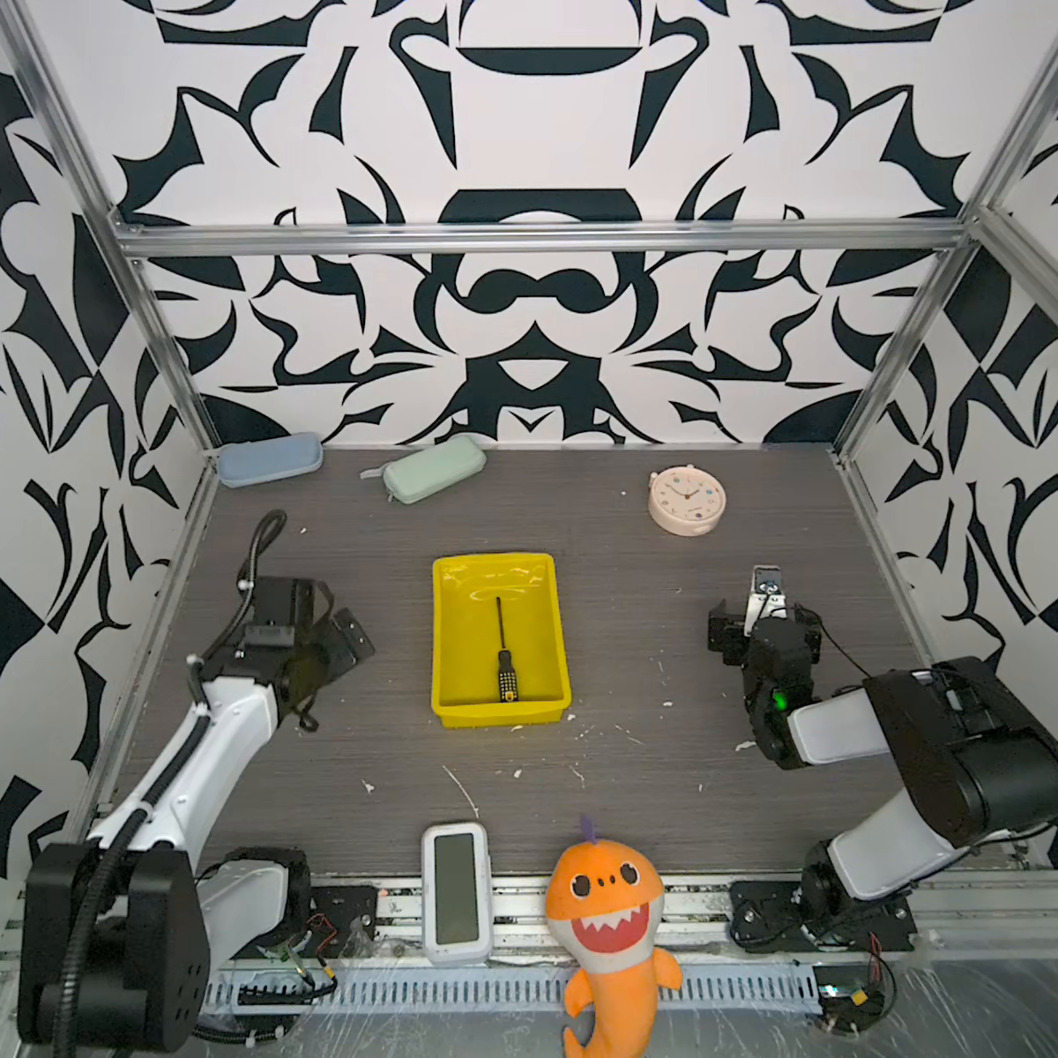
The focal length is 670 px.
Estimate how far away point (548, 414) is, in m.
1.23
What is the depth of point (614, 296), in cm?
105.4
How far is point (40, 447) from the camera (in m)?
0.83
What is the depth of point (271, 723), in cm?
58.9
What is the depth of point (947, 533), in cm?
100.5
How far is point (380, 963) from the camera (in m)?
0.72
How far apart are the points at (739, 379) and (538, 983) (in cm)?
95.3
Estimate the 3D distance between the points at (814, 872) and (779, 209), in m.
0.84
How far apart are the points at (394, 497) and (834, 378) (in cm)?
78.6
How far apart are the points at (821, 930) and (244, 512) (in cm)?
103.2
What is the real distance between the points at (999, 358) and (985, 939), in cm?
71.8
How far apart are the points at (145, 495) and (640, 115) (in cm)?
91.3
